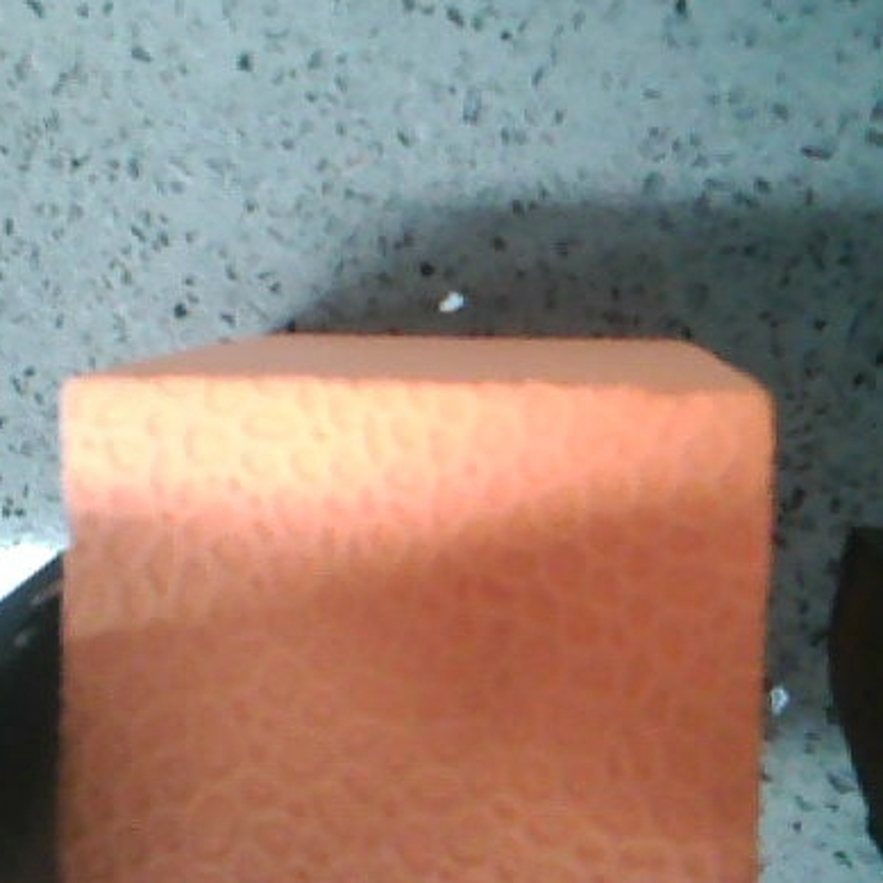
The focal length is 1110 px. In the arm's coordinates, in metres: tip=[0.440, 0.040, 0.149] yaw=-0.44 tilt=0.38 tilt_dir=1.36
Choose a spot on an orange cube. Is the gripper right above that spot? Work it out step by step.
Orange cube: pixel (414, 600)
Spot straight below the gripper: (498, 625)
Gap right in the picture: about -0.004 m
Gap up in the picture: about 0.009 m
Picture right, in the arm's axes = (cos(yaw), sin(yaw)) = (cos(-0.44), sin(-0.44)) = (0.905, -0.426)
Picture up, in the arm's axes = (-sin(yaw), cos(yaw)) = (0.426, 0.905)
Move = gap right * picture right + gap up * picture up = -0.004 * (0.905, -0.426) + 0.009 * (0.426, 0.905) = (0.000, 0.010) m
New position = tip + move = (0.440, 0.040) + (0.000, 0.010) = (0.440, 0.050) m
Length of the move = sqrt(0.000^2 + 0.010^2) = 0.010 m
Lined up (within 0.02 m)? 0.010 < 0.02, so yes
